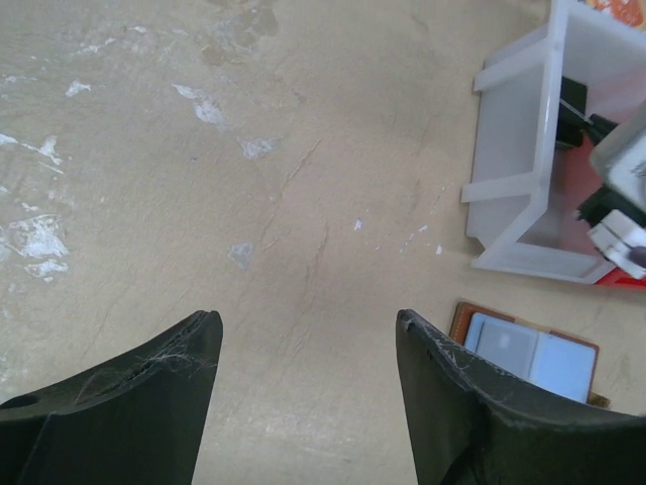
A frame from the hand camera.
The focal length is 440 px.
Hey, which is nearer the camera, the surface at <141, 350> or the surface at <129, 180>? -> The surface at <141, 350>
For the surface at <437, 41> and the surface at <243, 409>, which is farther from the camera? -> The surface at <437, 41>
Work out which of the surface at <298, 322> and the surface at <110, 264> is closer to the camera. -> The surface at <110, 264>
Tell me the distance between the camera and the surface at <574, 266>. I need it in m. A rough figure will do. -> 0.33 m
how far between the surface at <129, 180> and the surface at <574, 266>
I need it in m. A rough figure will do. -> 0.32 m
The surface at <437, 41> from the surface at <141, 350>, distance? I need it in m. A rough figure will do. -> 0.32 m
